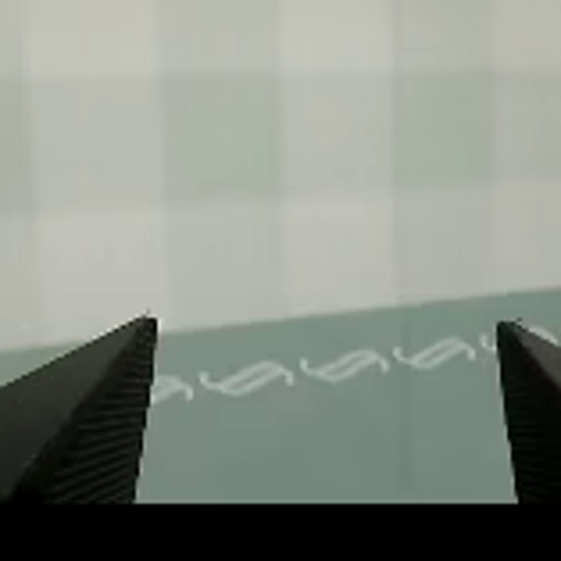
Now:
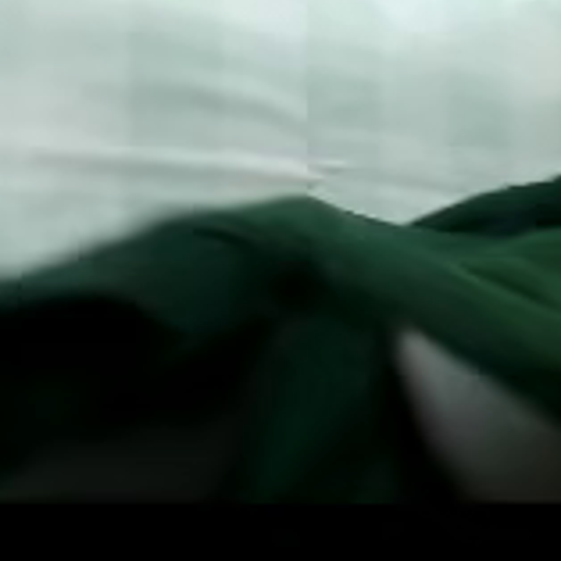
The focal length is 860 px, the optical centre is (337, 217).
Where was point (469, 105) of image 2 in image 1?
out of view
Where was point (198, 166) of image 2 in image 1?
out of view
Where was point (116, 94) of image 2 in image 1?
out of view
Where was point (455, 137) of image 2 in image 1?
out of view
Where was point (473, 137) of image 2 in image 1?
out of view
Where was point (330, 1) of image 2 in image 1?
out of view
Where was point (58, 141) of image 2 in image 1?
out of view
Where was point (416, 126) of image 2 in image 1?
out of view
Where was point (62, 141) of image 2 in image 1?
out of view
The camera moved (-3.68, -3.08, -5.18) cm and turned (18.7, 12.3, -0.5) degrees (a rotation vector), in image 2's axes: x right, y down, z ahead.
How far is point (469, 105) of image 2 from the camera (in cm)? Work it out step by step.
In image 1: out of view, so can't triangulate
Estimated depth ~ 41.2 cm
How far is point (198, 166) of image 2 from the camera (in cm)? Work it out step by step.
In image 1: out of view, so can't triangulate
Estimated depth ~ 33.2 cm
